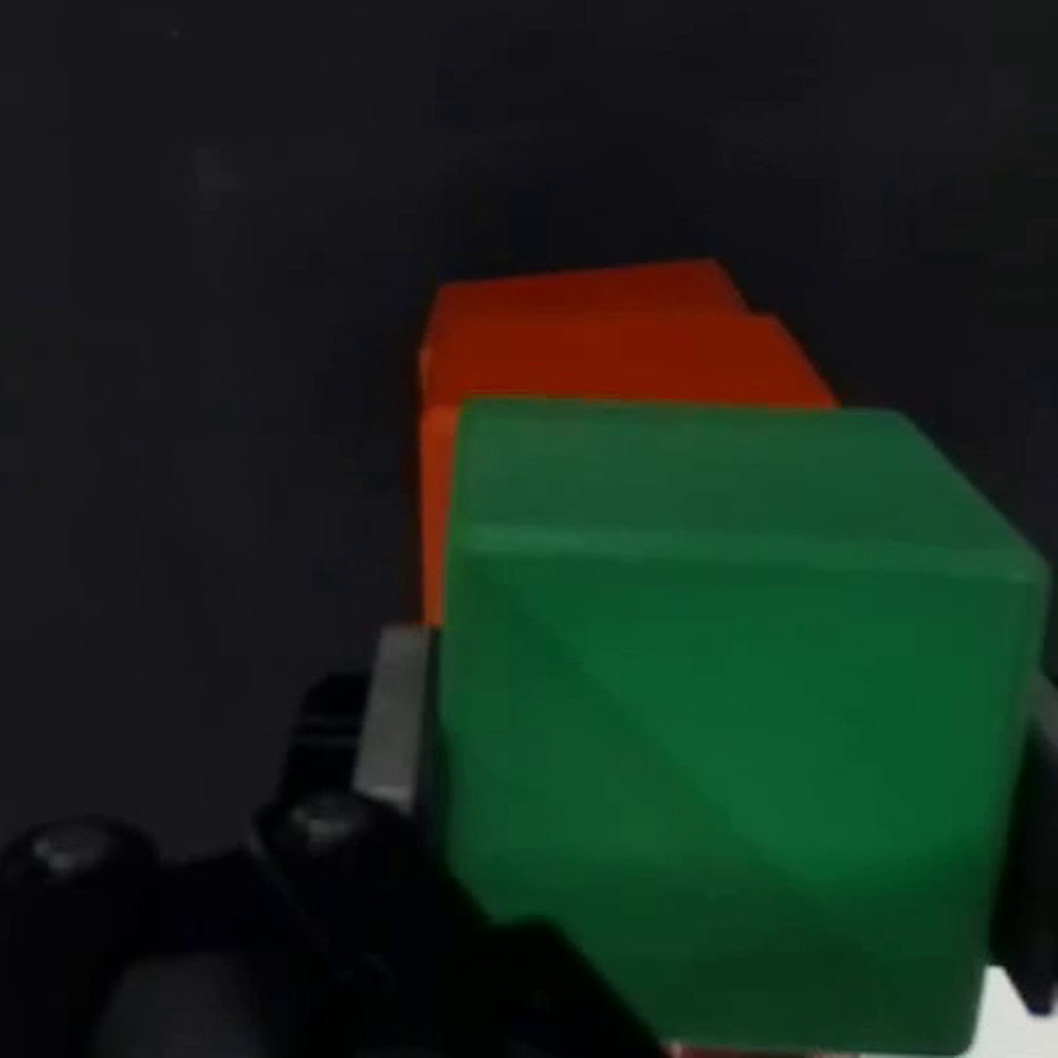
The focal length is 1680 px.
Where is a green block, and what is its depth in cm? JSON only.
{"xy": [731, 621], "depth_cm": 14.6}
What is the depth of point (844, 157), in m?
0.29
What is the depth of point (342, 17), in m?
0.29
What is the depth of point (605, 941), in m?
0.15
